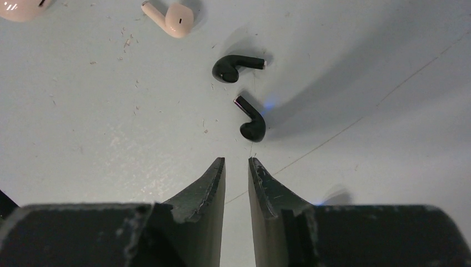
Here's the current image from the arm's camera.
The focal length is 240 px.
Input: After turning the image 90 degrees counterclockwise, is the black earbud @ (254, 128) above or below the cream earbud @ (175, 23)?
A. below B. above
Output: B
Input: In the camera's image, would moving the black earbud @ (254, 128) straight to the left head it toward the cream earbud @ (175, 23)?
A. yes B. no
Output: A
